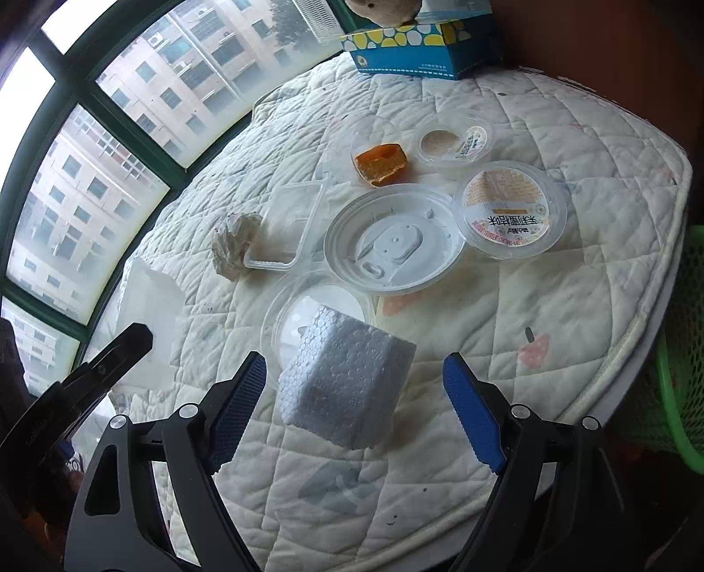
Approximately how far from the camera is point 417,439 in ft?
0.421

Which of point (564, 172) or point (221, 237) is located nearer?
point (564, 172)

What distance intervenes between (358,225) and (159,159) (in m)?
0.575

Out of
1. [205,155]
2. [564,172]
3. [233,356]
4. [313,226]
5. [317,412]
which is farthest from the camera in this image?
[205,155]

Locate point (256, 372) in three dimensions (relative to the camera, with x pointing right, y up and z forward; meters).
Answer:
(-0.041, -0.037, 0.104)

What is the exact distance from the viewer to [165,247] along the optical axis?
0.410 m

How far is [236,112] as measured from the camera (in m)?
0.525

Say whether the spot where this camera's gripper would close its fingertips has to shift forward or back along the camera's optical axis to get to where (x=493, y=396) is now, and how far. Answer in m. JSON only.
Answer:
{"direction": "back", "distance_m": 0.050}

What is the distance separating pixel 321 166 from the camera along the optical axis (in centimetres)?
28.7

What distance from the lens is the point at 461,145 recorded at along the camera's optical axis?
187 mm

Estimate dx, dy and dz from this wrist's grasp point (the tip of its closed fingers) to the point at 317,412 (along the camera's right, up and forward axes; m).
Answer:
(-0.019, -0.025, -0.011)

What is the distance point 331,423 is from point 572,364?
13.2 cm

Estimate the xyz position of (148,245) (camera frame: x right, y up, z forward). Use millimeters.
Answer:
(-458, 87, 472)

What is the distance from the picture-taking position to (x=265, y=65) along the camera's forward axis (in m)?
0.480

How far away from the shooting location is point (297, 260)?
0.223m

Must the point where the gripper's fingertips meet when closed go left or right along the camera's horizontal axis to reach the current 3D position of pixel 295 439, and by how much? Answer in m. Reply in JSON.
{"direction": "left", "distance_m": 0.041}

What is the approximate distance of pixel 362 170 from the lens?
22.8 cm

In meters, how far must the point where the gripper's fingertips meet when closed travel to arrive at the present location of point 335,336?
0.015

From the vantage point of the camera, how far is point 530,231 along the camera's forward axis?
12.5 cm

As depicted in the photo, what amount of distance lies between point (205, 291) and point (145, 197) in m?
0.485

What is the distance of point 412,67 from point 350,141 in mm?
175

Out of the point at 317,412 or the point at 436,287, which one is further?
the point at 436,287

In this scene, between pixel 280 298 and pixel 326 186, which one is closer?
pixel 280 298

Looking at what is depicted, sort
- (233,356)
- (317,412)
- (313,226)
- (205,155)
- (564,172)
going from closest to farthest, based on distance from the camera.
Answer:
(317,412), (564,172), (233,356), (313,226), (205,155)

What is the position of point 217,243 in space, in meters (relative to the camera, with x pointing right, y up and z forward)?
(-0.124, 0.037, 0.222)

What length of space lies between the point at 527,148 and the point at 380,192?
14.0 cm

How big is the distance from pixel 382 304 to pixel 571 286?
0.125m
